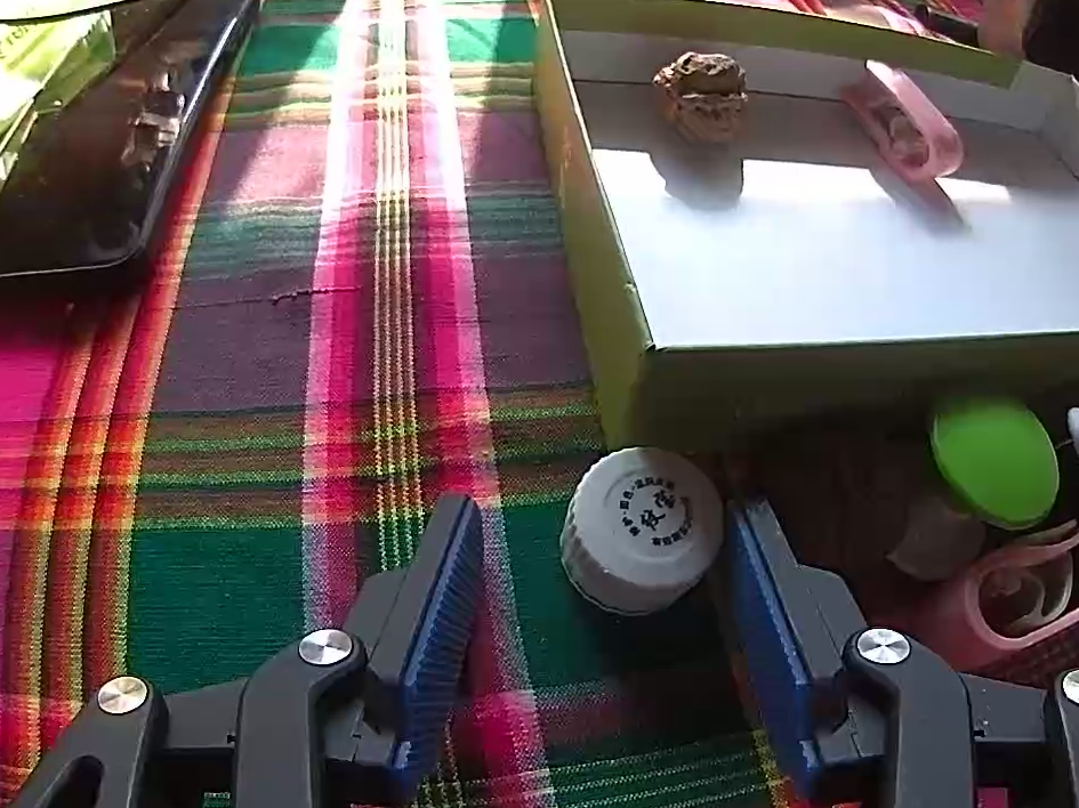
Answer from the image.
**Question:** Pulled directly away from the camera, would the pink clip lead the way ahead of the walnut?
**Answer:** No.

**Question:** If a reach ended at the phone instead of the green lid, which way must the arm go to fix it, right or left?
**Answer:** Right.

**Question:** If sunlight bounced off a mirror at the pink clip and landed on the white round cap at pixel <643, 528>, which way in the frame would the reflected light travel, left or right?
**Answer:** Left.

**Question:** Viewing this photo upside down, on which side of the white round cap at pixel <643, 528> does the green lid appear: right or left?
**Answer:** Left.

**Question:** Would the pink clip need a longer hook than the phone to pull it in to the camera?
**Answer:** No.

**Question:** To grab the pink clip from the side while staying clear of the phone, approach from its left or right side, camera's view?
**Answer:** Right.

